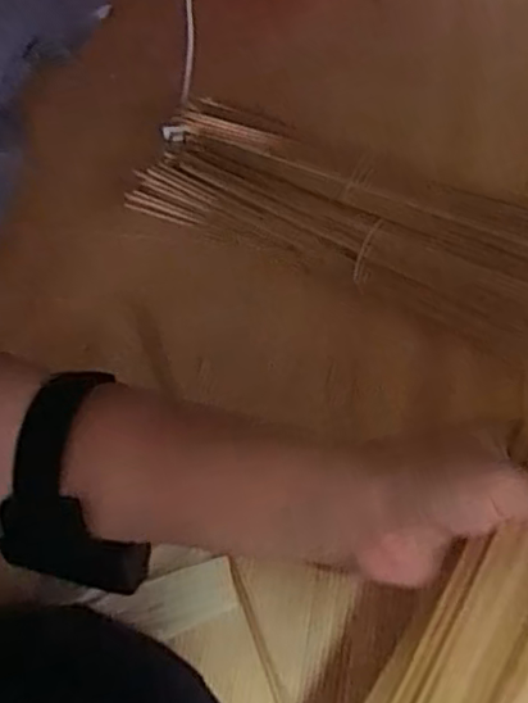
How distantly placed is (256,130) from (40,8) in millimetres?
286

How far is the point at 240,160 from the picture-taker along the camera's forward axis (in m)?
0.612

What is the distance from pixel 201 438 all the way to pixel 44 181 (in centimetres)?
40.0

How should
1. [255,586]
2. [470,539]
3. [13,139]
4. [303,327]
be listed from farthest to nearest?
[13,139] > [303,327] > [255,586] > [470,539]

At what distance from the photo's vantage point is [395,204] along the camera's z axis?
57.6 centimetres

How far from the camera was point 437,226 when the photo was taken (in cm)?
56.8

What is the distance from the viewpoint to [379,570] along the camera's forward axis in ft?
1.116

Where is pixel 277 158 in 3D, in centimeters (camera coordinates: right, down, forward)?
(1.1, -16.1, 60.7)

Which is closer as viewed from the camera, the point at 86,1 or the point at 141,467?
the point at 141,467

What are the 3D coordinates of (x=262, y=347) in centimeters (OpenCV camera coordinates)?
(0.0, -0.5, 56.5)

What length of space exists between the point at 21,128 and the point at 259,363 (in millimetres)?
338

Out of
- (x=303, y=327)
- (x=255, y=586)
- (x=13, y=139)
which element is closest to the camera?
(x=255, y=586)

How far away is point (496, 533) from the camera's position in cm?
32.6

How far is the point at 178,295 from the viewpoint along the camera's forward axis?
589 millimetres

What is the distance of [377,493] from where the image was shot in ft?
1.071

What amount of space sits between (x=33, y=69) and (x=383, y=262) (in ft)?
1.322

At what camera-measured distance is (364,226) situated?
563mm

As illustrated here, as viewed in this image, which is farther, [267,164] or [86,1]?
[86,1]

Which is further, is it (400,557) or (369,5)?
(369,5)

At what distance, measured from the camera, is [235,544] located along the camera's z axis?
35.9cm

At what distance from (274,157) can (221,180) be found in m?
0.049

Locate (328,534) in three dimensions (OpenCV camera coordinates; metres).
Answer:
(0.030, 0.077, 0.341)

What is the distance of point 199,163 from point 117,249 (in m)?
0.096
